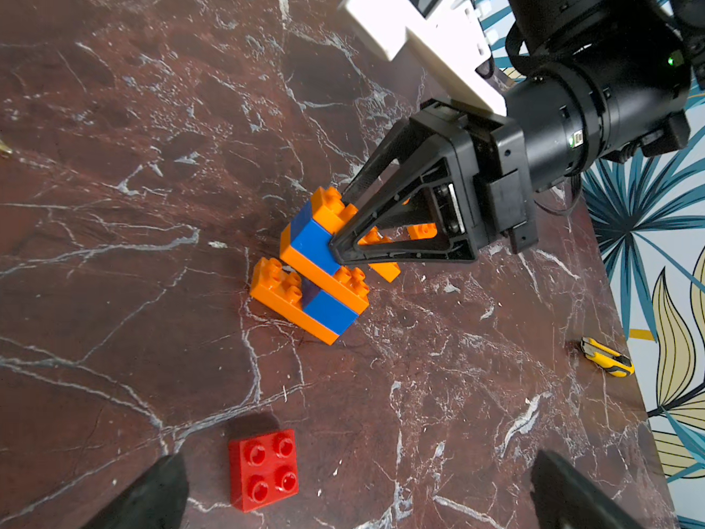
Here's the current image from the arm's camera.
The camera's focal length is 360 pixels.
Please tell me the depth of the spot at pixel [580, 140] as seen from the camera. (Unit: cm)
About 18.6 cm.

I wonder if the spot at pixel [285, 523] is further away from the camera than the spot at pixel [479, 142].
Yes.

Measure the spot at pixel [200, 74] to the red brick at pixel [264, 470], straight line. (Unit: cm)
About 25.1 cm.

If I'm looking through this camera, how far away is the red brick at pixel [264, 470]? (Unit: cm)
About 19.1 cm.

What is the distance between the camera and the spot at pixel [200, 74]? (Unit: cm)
About 26.2 cm.

